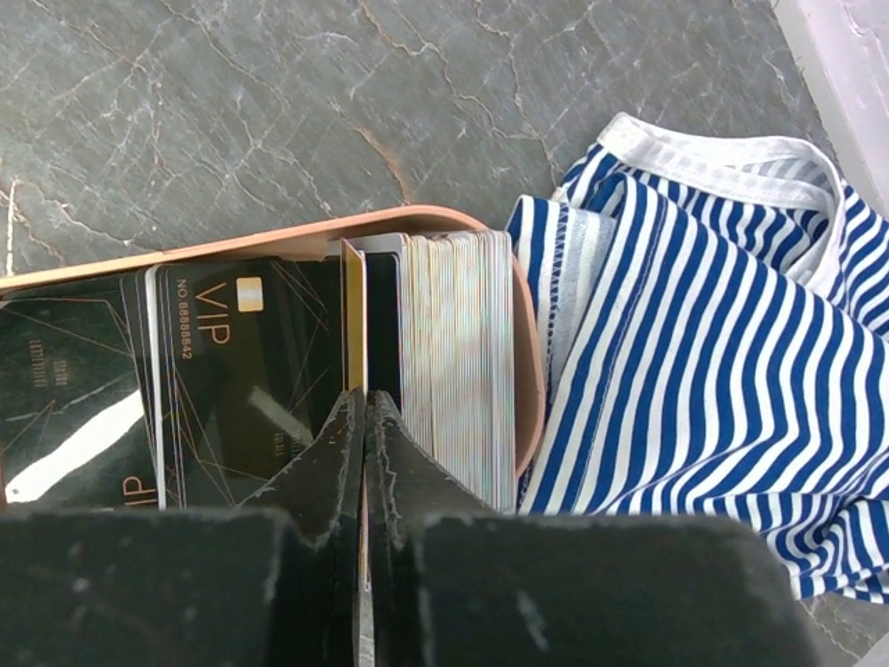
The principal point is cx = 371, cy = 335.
Suppose the camera sits at the origin with axes x right, y up, z backward. Where, in millimeters, is the black VIP card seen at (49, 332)?
=> -99, 1, -184
